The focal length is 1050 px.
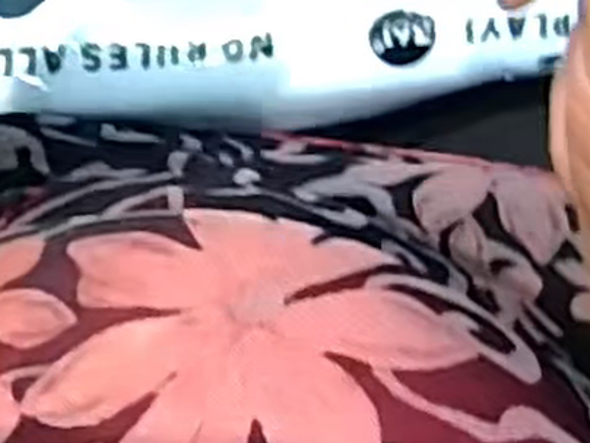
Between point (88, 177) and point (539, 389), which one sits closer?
point (539, 389)

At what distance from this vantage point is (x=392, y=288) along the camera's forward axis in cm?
35.9

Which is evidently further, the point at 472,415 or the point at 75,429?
the point at 472,415

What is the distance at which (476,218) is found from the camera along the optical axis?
1.703 ft

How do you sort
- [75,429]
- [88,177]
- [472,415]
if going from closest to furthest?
1. [75,429]
2. [472,415]
3. [88,177]

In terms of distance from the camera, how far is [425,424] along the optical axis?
32.2 cm

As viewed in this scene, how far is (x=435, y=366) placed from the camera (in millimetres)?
339

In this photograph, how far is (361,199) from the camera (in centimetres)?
50.9

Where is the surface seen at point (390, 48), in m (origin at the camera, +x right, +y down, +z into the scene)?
(0.048, -0.086, 0.518)

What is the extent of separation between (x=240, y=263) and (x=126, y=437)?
71 mm

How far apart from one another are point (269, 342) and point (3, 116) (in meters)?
0.231

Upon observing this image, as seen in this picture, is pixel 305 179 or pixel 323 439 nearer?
pixel 323 439

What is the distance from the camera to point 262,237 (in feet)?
1.196

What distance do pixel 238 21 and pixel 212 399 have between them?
0.244 m

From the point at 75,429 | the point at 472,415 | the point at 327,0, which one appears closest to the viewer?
the point at 75,429

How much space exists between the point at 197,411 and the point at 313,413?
34 mm

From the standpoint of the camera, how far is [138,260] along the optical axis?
1.132 feet

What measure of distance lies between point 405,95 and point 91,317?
0.251 meters

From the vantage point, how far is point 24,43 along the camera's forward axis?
1.613ft

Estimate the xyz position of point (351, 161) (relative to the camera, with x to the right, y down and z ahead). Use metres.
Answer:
(0.029, -0.031, 0.541)

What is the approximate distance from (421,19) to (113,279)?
249 mm

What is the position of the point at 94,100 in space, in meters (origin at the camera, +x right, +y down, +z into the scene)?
(-0.096, -0.058, 0.498)

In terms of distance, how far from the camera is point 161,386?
0.312 meters
